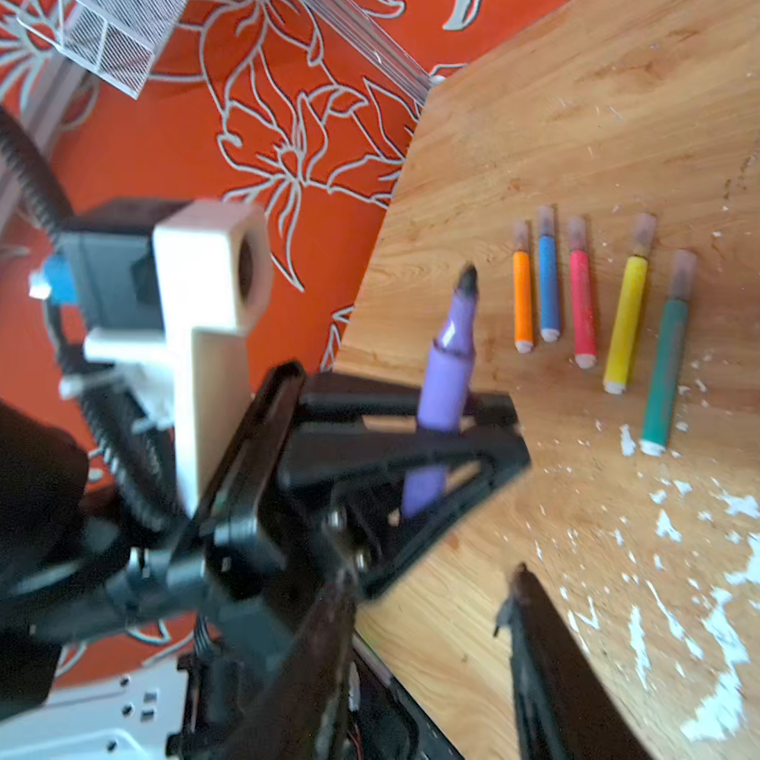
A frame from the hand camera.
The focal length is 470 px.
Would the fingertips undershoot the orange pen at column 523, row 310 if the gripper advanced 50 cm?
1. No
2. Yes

1.

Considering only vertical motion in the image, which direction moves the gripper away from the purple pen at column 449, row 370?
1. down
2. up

1.

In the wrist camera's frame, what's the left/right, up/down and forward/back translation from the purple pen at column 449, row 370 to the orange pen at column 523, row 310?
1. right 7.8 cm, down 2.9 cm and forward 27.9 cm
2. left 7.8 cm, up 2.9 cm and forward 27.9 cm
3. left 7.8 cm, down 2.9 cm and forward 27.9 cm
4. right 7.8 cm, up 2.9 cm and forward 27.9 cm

4.

